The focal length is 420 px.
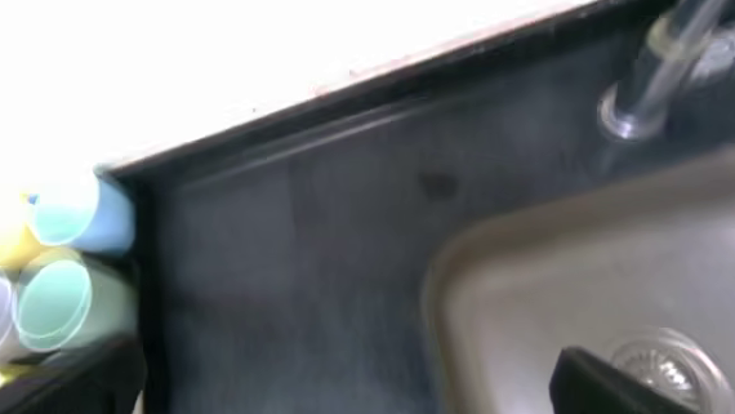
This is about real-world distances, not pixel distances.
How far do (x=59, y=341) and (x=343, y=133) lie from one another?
0.307 meters

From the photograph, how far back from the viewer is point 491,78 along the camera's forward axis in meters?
0.410

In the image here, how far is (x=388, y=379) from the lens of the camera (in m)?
0.344

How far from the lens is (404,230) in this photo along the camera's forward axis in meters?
0.381

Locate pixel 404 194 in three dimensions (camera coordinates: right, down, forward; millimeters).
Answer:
(33, -12, 392)

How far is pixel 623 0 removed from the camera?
0.370 meters

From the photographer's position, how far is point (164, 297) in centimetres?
41.3

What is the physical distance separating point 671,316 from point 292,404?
303 millimetres

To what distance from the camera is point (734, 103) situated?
1.177 ft

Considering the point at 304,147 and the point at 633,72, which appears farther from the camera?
the point at 304,147

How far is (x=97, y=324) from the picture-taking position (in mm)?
342

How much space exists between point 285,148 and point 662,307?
0.350 meters

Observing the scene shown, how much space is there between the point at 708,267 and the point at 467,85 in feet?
0.796

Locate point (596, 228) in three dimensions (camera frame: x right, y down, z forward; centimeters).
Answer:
(18.5, 1.8, 35.0)

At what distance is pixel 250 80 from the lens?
36.2 centimetres

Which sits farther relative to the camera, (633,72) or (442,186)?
(442,186)

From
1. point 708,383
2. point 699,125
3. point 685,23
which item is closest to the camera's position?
point 685,23

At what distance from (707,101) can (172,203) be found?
19.93 inches

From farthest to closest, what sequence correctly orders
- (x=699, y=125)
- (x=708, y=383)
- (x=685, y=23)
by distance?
(x=699, y=125)
(x=708, y=383)
(x=685, y=23)

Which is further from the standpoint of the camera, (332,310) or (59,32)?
(332,310)

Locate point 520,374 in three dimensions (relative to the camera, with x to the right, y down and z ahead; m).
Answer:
(0.116, 0.128, 0.325)

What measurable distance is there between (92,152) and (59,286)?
0.418 ft

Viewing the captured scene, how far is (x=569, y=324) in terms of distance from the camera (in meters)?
0.330
